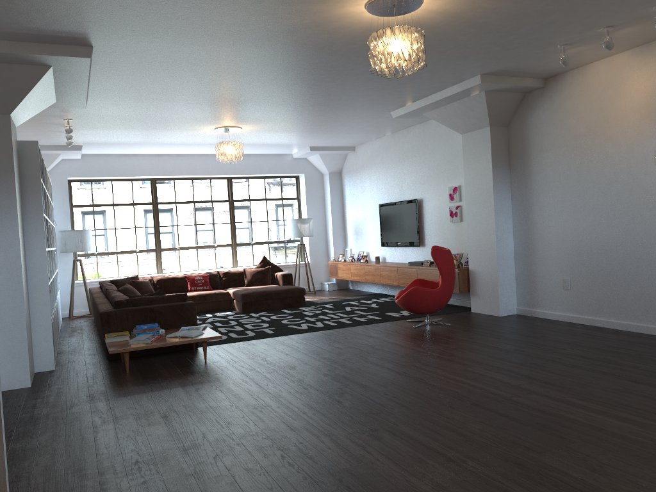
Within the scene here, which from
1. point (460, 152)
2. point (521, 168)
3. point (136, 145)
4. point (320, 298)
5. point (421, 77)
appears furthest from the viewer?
point (320, 298)

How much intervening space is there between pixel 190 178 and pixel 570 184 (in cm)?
756

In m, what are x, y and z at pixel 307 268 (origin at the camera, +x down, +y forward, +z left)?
(0.47, 12.11, 0.44)

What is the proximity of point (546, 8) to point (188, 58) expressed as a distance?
3.18m

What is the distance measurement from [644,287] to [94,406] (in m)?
5.47

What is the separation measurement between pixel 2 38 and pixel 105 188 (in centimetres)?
675

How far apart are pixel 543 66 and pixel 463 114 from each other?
4.71 feet

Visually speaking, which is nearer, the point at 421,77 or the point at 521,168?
the point at 421,77

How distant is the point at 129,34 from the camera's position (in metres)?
4.64

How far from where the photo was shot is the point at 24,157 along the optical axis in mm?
5879

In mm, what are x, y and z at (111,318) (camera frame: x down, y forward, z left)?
(796, 6276, 2388)

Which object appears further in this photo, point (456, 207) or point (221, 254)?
point (221, 254)

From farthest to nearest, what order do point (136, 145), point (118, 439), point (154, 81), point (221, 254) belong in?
point (221, 254)
point (136, 145)
point (154, 81)
point (118, 439)

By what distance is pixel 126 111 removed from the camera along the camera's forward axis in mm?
7337

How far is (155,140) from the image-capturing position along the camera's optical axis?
31.5 ft

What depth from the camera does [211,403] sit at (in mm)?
4420

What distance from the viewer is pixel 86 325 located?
916cm

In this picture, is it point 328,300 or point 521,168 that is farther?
point 328,300

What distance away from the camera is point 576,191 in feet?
22.0

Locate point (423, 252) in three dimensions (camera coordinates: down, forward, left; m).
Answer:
(0.10, 9.72, -1.63)

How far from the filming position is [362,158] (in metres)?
11.5

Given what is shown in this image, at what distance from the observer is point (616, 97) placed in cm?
614

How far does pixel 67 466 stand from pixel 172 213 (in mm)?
8621
